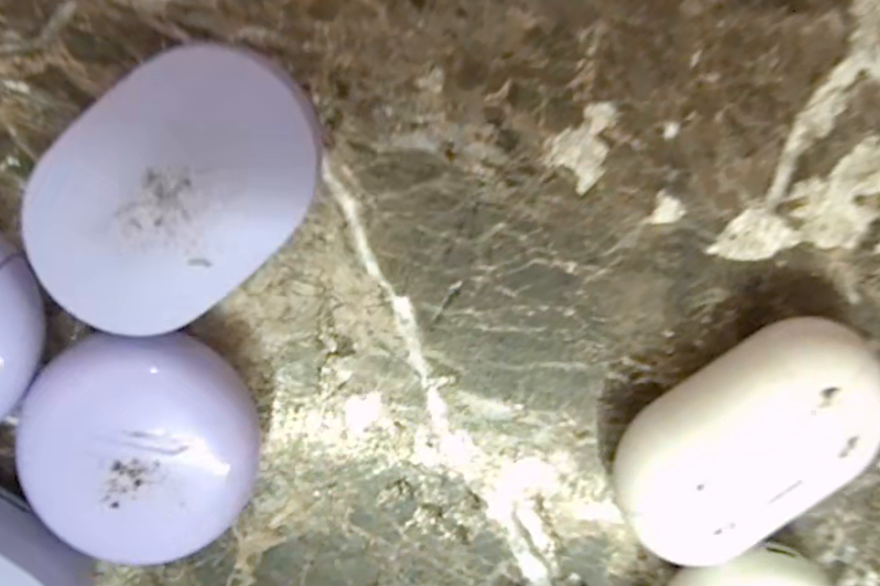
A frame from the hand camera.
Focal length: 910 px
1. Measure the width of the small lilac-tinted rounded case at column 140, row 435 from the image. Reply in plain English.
The small lilac-tinted rounded case at column 140, row 435 has a width of 4.8 centimeters.
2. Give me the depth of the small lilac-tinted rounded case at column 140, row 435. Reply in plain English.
From the lens, the small lilac-tinted rounded case at column 140, row 435 is about 18.4 centimeters away.
